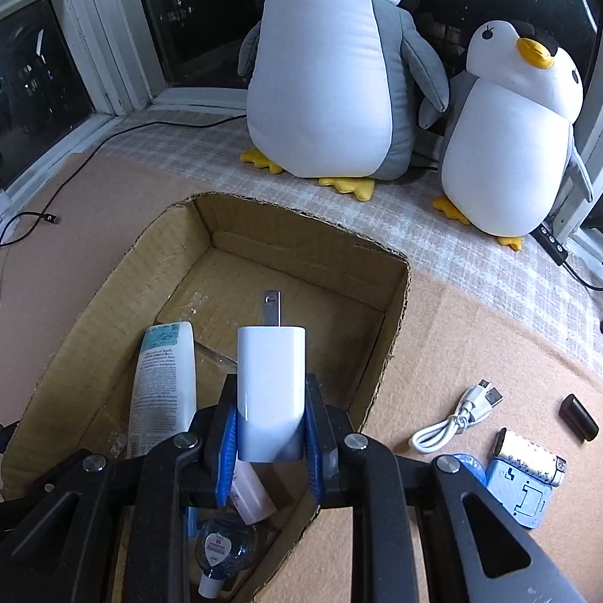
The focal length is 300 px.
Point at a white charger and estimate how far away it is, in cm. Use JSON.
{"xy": [269, 428], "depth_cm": 9.2}
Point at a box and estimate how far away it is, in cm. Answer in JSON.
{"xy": [201, 266], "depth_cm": 24.3}
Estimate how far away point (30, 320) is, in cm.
24.9
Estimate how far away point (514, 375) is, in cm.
17.5
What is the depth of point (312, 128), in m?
0.23
